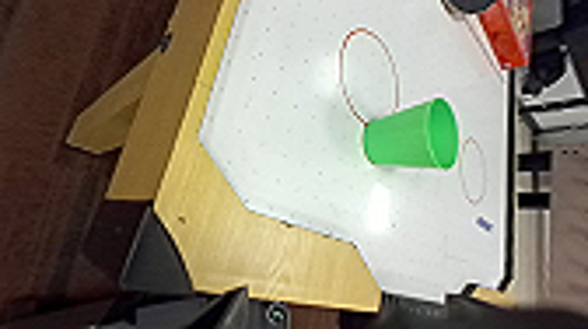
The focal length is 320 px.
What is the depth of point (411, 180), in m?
0.437
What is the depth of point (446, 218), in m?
0.501
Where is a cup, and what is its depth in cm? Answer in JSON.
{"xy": [414, 138], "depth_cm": 31.4}
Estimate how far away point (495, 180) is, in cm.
65.7
